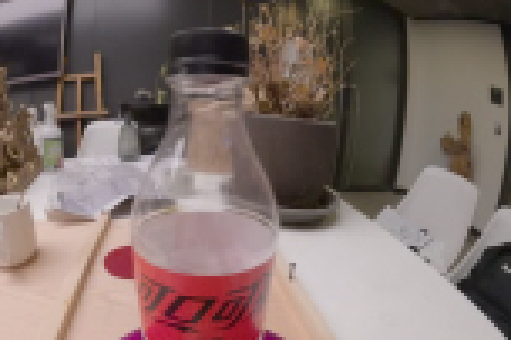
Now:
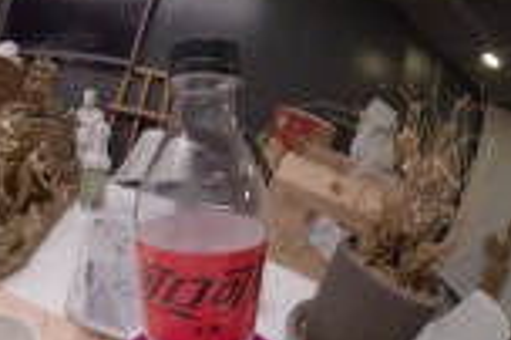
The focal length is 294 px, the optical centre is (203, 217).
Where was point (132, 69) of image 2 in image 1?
[63, 78]
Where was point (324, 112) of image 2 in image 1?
hidden
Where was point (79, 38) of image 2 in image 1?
[9, 67]
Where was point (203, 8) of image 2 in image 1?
[112, 8]
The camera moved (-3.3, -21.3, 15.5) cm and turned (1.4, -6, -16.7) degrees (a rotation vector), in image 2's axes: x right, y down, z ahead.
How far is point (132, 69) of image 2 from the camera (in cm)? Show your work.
In image 1: (63, 78)
Lens distortion: too large to triangulate
Depth ≈ 203.8 cm
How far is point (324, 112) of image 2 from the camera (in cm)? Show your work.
In image 1: hidden, so can't triangulate
Depth ≈ 219.8 cm
